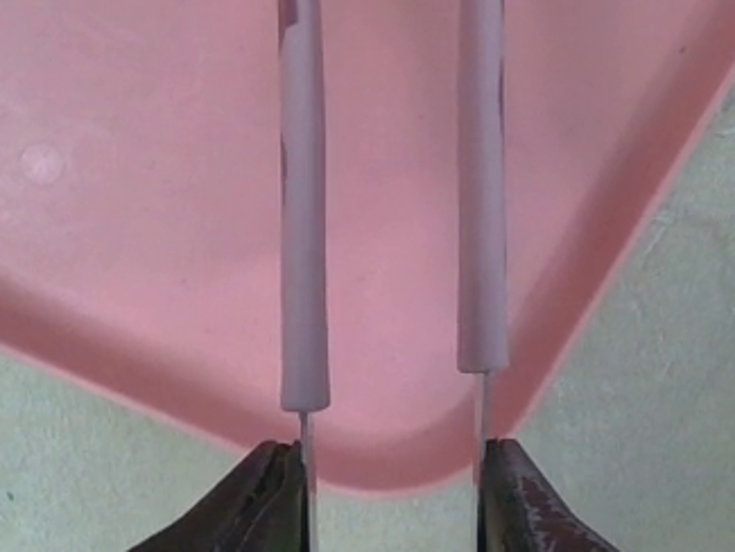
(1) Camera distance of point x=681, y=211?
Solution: 208 mm.
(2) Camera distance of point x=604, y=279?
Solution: 197 mm.
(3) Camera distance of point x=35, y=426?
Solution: 212 mm.
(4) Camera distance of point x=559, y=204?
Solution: 203 mm.
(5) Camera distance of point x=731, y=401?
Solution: 222 mm.
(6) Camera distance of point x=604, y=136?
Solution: 199 mm.
